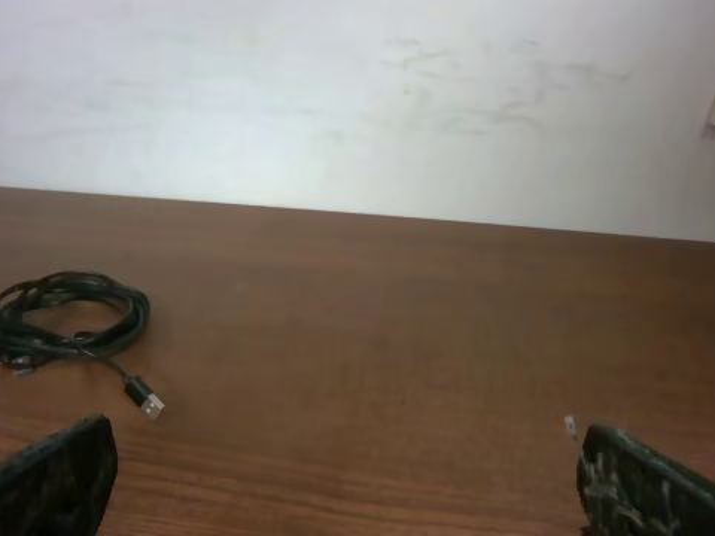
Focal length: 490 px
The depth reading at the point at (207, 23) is 543mm.
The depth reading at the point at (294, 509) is 266mm.
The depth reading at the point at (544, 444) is 315mm.
